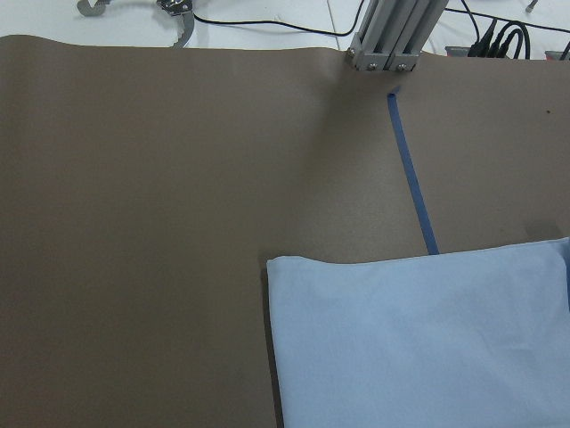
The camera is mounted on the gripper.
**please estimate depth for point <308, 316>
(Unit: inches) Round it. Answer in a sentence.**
The distance between the lens and point <308, 316> is 12in.

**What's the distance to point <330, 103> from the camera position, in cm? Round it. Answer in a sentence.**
From where the picture was taken, point <330, 103> is about 41cm away.

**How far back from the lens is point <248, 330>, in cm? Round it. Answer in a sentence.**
Point <248, 330> has a depth from the camera of 31cm.

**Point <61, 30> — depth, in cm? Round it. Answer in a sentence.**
From the lens, point <61, 30> is about 54cm away.

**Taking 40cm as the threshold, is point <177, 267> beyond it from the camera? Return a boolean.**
False

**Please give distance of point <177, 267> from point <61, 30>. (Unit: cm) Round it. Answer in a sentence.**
A straight line from point <177, 267> to point <61, 30> would be 41cm long.

